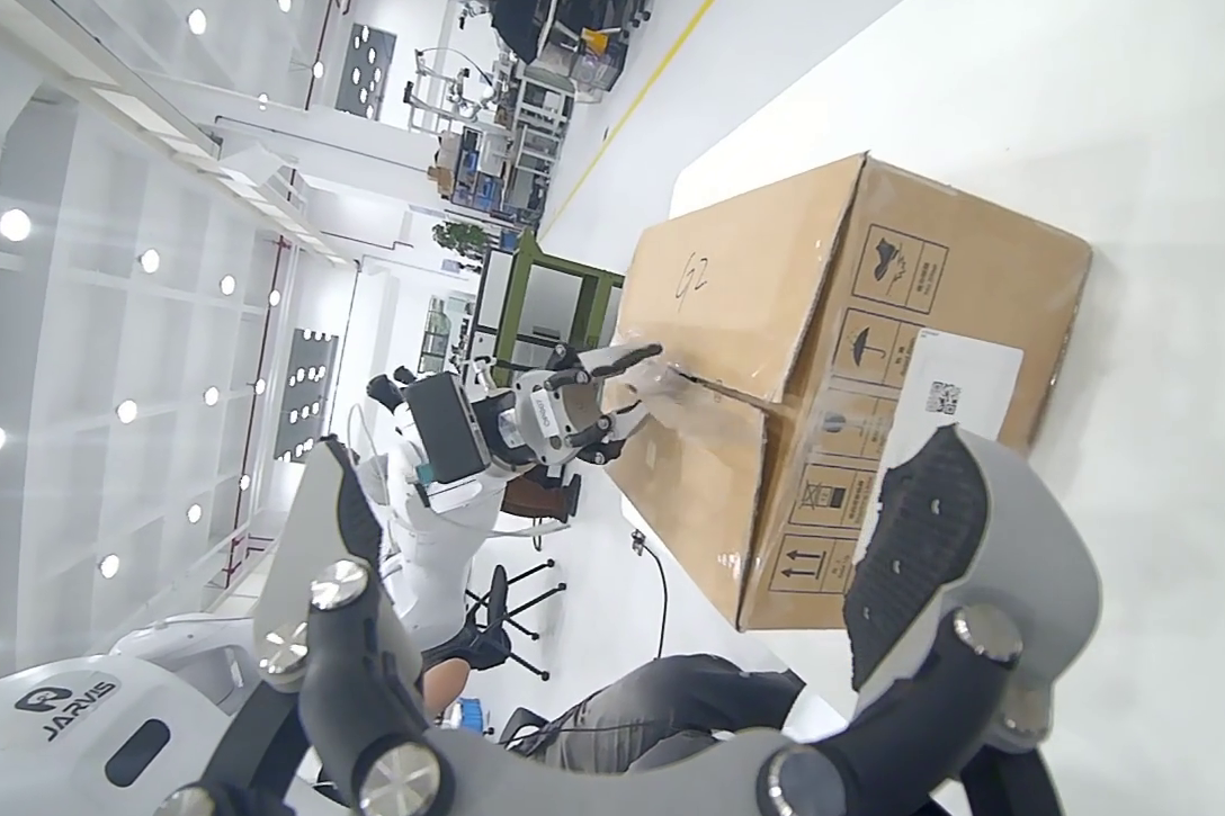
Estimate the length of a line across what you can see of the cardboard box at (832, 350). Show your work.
Real size: about 23.7 cm
Endpoints: (732, 621), (899, 170)
Size in the image = sqrt((899 - 732)^2 + (621 - 170)^2) = 481 px
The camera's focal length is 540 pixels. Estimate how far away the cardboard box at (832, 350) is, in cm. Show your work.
Depth = focal length * real size / size in the image = 540 * 23.7 / 481 = 26.6 cm
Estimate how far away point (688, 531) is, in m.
0.345
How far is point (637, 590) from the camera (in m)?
2.408
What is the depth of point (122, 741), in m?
0.362
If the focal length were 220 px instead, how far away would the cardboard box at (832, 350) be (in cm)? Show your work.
Depth = focal length * real size / size in the image = 220 * 23.7 / 481 = 10.8 cm
